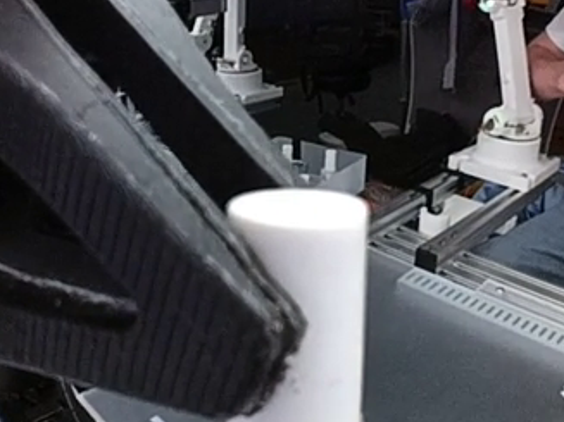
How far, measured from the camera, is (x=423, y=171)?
1.300m

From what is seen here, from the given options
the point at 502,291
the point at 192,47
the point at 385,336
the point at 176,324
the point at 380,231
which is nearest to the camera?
the point at 176,324

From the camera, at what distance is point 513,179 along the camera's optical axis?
2.883ft

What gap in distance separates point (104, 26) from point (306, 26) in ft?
13.425

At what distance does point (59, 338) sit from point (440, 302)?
0.618 meters

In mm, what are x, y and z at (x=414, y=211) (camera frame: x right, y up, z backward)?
(193, -1, -841)

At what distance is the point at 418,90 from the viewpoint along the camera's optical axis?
64.45 inches

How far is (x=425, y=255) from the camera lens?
70.7 cm

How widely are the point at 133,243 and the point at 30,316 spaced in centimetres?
2.0

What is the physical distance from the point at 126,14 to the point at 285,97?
4.330 ft

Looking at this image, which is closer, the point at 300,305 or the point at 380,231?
the point at 300,305

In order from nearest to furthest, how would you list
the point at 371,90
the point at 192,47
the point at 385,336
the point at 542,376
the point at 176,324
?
the point at 176,324 → the point at 192,47 → the point at 542,376 → the point at 385,336 → the point at 371,90

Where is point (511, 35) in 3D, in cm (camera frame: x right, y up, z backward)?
(34.1, 25.8, -80.0)

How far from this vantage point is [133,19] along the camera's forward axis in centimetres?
8.0

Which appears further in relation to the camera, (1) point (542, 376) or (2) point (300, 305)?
(1) point (542, 376)

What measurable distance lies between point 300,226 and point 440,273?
67.0 cm

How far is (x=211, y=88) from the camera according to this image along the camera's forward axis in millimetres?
80

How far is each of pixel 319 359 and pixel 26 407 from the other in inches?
19.31

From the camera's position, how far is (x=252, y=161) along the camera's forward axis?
7.6 centimetres

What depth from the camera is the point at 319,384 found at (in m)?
0.066

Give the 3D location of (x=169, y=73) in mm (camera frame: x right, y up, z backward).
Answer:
(-15, 19, -77)

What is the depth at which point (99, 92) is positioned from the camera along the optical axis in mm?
62

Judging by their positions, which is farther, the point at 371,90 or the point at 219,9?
the point at 371,90
